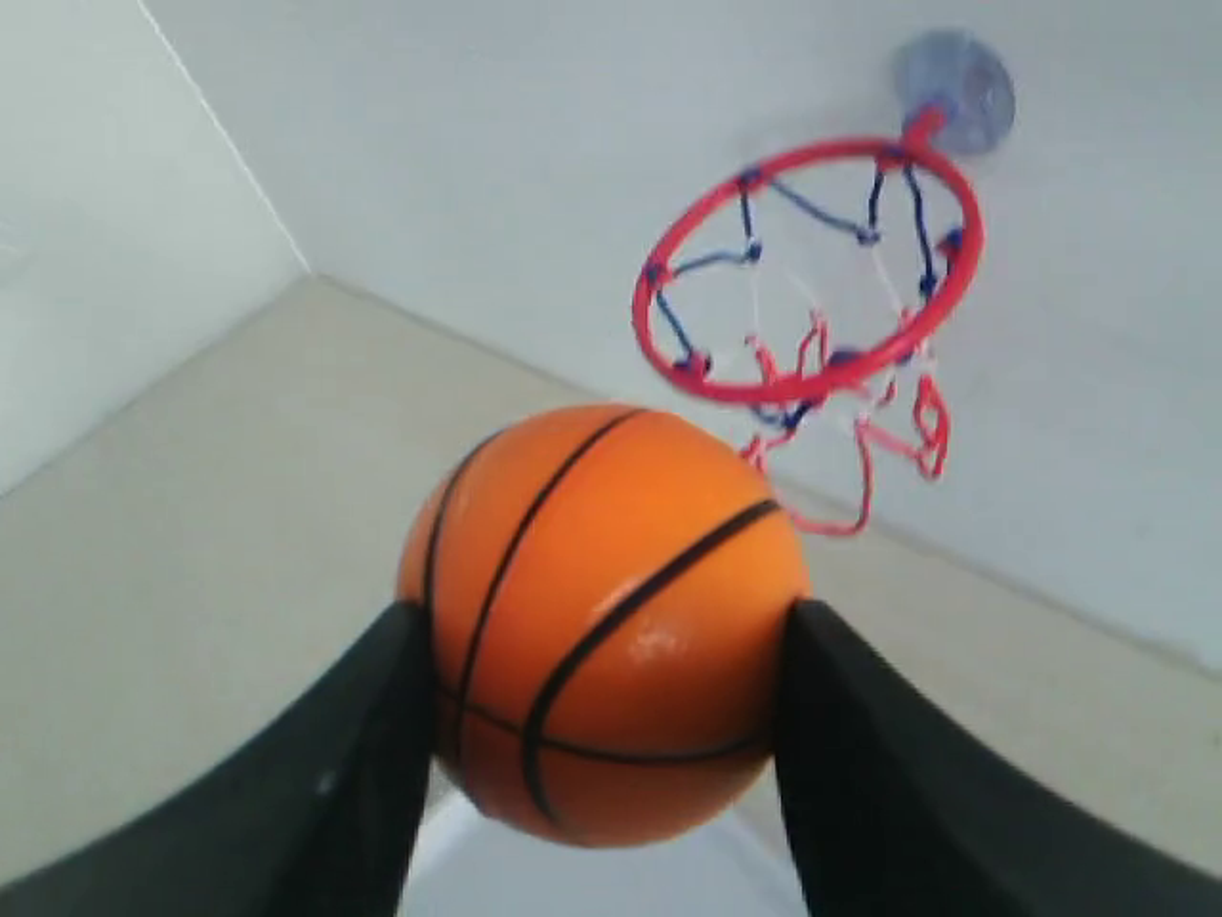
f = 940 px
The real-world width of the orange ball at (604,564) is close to 0.05 metres.
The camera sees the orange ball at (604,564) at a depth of 0.10 metres.
